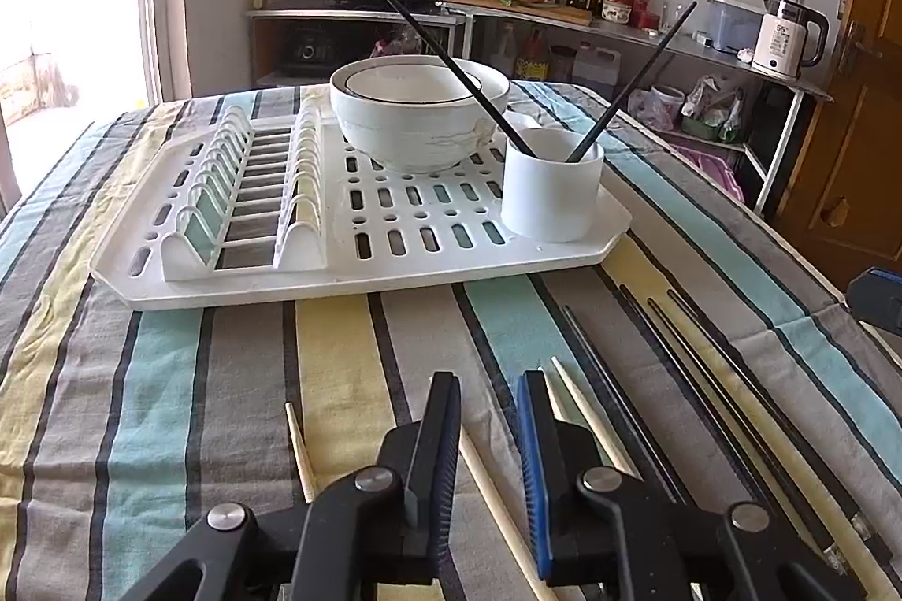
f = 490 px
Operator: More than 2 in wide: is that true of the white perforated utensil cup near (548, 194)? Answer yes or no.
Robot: yes
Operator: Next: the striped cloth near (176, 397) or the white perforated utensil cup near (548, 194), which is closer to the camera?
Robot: The striped cloth, by the look of it.
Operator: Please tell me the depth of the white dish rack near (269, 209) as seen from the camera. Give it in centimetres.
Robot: It's 33.9 cm away.
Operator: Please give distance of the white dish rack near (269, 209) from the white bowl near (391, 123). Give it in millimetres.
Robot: I'd say 113 mm.
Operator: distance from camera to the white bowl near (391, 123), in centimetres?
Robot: Roughly 34.4 cm from the viewpoint.
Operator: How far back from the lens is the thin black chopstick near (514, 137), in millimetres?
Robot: It's about 325 mm away.
